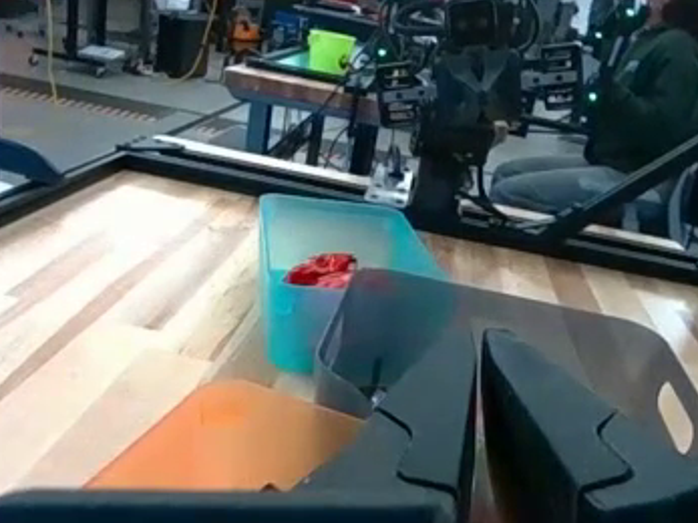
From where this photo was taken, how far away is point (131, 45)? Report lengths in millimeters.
About 4922 mm
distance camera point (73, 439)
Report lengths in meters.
About 0.357 m
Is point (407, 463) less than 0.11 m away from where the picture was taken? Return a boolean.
True
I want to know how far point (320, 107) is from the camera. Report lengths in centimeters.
About 181.5 cm
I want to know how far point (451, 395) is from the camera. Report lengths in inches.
About 3.1 in
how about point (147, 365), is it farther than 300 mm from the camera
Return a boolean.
True
